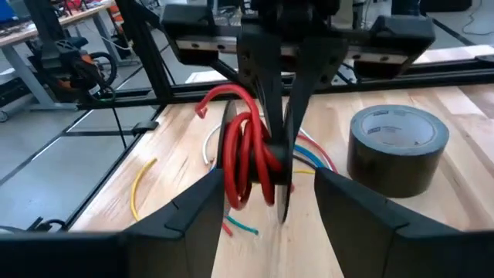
In the pointing direction, the distance still to close between the jaws and the grey tape roll at (398, 134) is 22.6 cm.
Centering the tool tip on the grey tape roll at (398, 134) calls for a sideways translation of 20.0 cm to the right.
